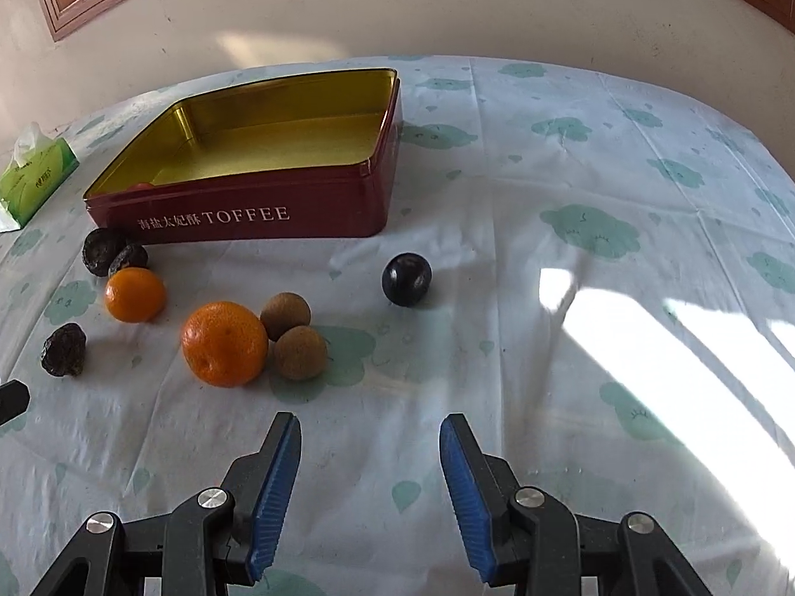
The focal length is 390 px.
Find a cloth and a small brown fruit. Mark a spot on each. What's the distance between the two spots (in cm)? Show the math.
Cloth: at (641, 318), depth ≈ 17.9 cm
Small brown fruit: at (299, 352), depth ≈ 17.0 cm
Difference in the image plane ≈ 18.2 cm
Depth difference = 17.9 − 17.0 = 0.9 cm
Distance = √(difference in the image plane² + depth difference²) = √(18.2² + 0.9²) = 18.2 cm
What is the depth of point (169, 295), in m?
0.226
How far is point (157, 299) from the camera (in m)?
0.208
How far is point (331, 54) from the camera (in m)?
0.563
